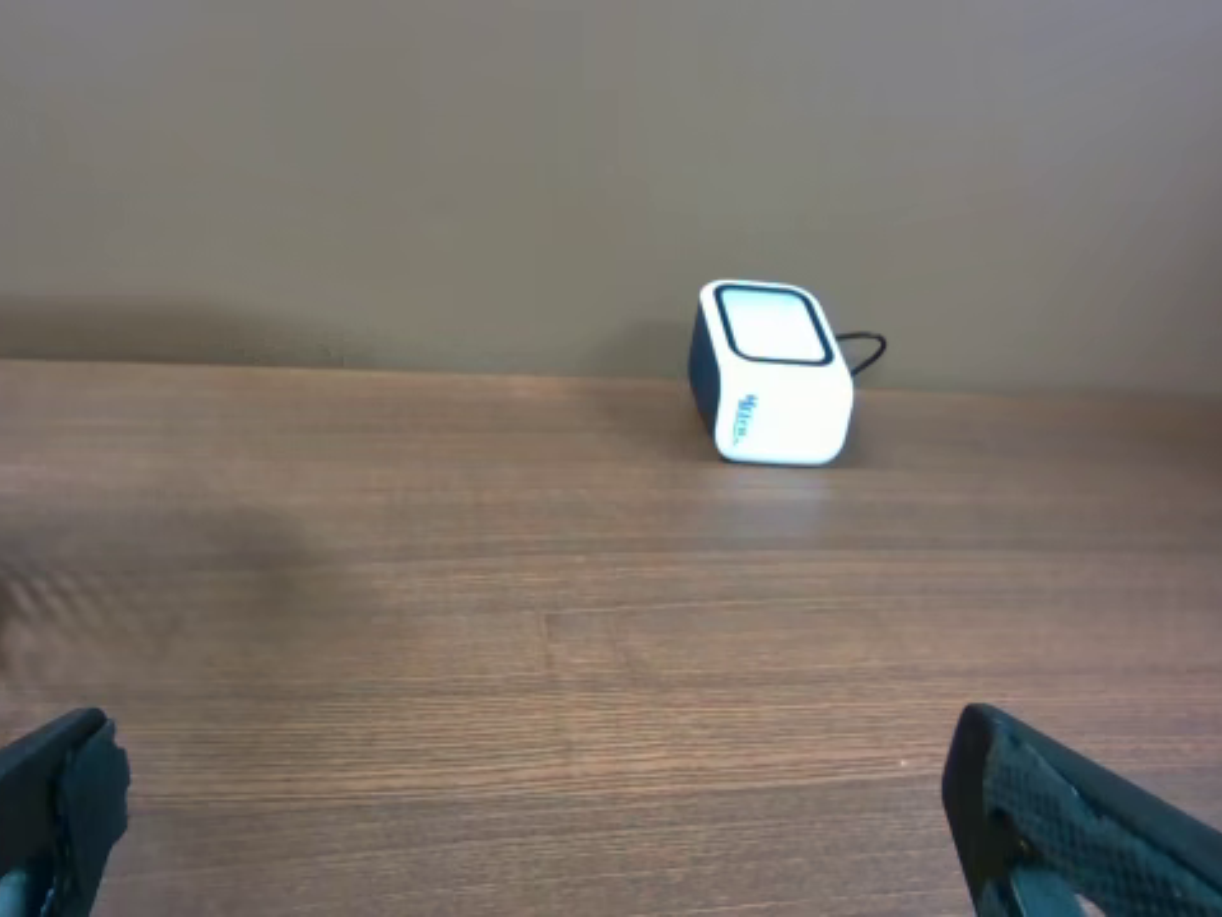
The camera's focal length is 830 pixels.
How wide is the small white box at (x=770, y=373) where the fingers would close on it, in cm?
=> 10.7
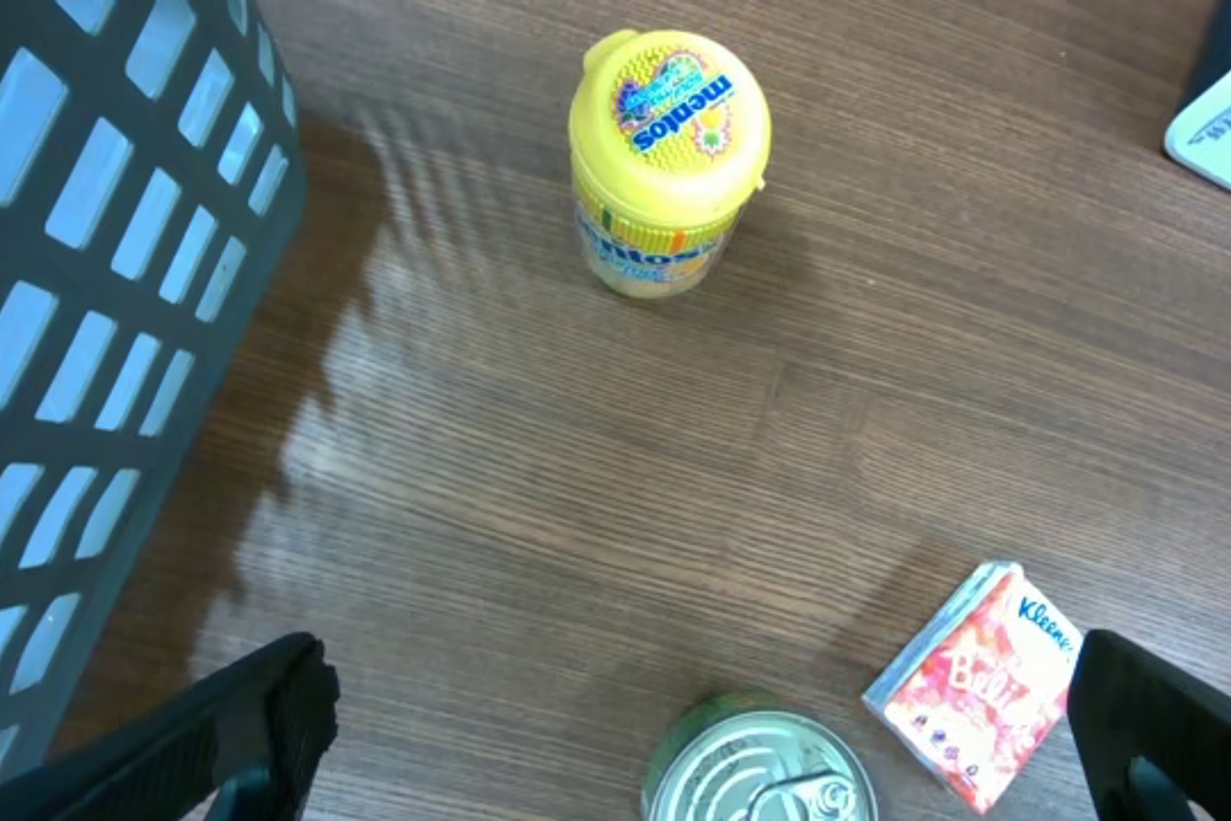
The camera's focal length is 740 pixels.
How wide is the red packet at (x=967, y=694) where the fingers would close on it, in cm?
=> 7.1
